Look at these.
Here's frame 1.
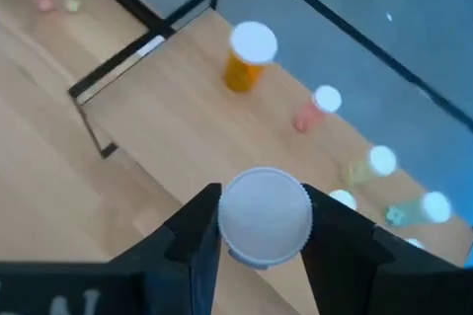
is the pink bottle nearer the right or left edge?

Right.

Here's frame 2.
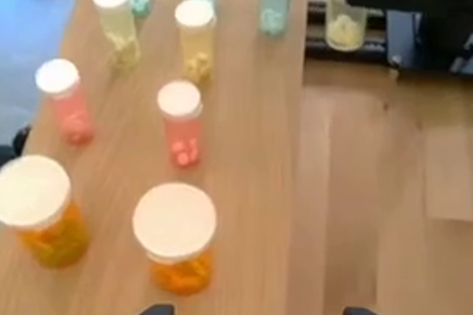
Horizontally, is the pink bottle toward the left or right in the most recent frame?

Left.

